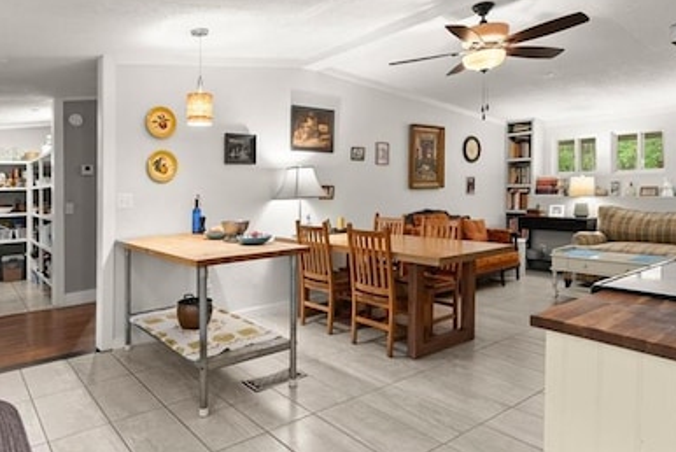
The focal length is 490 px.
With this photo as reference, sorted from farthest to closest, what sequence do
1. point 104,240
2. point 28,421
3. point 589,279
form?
point 589,279
point 104,240
point 28,421

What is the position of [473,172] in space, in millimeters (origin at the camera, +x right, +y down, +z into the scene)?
(1929, -813, 7449)

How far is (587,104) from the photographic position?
6.77m

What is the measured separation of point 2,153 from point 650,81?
25.8ft

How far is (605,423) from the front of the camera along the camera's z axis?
4.50 ft

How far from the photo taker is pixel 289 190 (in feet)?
14.7

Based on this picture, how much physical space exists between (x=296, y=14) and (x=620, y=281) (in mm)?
2252

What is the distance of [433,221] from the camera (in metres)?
5.37

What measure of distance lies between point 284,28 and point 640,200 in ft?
18.9

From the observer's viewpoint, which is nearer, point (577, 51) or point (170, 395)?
point (170, 395)

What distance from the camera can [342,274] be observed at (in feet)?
14.9

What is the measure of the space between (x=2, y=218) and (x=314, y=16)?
520cm

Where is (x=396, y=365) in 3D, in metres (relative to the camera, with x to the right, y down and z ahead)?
(0.38, 0.95, 3.62)

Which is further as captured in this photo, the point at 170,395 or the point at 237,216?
the point at 237,216

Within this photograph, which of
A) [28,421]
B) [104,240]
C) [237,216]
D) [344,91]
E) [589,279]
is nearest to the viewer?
[28,421]

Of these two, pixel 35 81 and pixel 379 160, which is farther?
pixel 379 160

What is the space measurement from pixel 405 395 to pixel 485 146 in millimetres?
5319

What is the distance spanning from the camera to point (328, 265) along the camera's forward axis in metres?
4.28

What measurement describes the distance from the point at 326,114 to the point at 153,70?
77.8 inches

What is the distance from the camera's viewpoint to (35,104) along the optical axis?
498 centimetres

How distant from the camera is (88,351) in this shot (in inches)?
143

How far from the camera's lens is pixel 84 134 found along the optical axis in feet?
15.8

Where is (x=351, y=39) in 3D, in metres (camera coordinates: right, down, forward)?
(0.09, -1.48, 3.80)
